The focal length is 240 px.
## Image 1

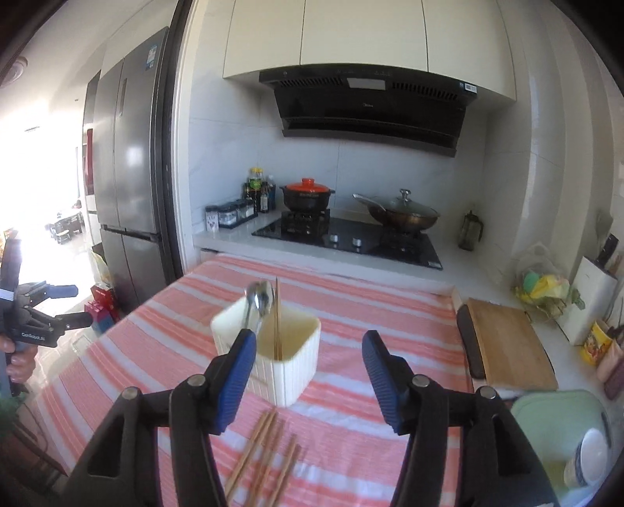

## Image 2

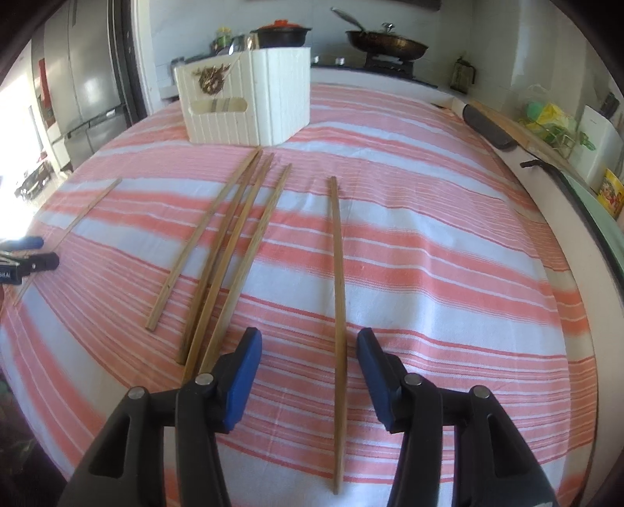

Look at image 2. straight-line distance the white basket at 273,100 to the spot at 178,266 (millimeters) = 202
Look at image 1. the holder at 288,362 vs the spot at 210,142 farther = spot at 210,142
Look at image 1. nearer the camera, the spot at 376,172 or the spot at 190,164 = spot at 190,164
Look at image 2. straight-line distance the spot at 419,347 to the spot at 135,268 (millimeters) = 203
